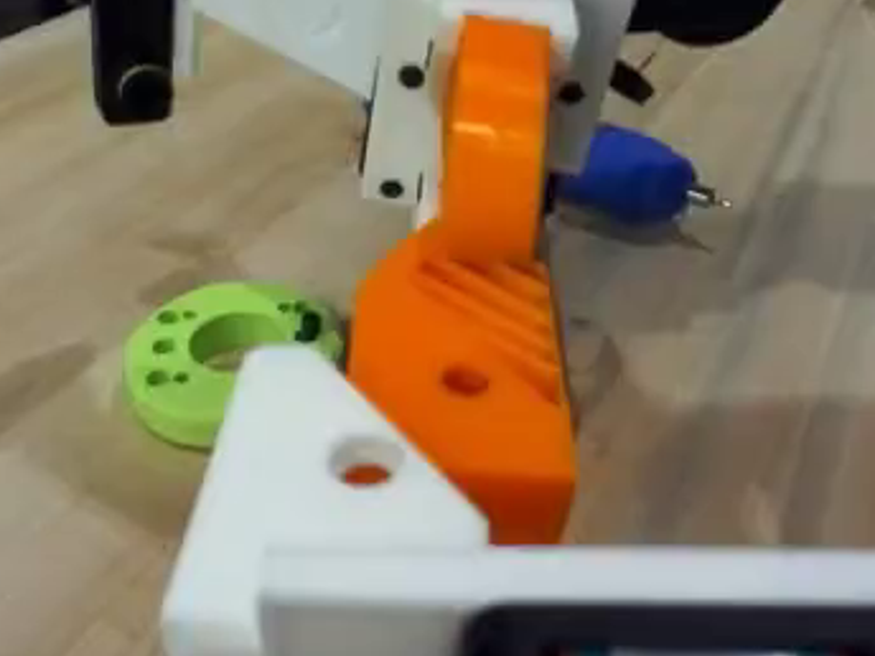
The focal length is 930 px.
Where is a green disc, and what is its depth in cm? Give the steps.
Position in the image: (230, 319)
Edges: (136, 408), (307, 298)
Size in pixels = sqrt((307 - 136)^2 + (408 - 298)^2) = 203 px
Physical size: about 8.5 cm
Depth = focal length * physical size / size in pixels = 930 * 8.5 / 203 = 38.9 cm
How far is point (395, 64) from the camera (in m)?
0.263
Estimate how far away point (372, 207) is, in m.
0.513
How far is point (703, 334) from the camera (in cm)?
43.7
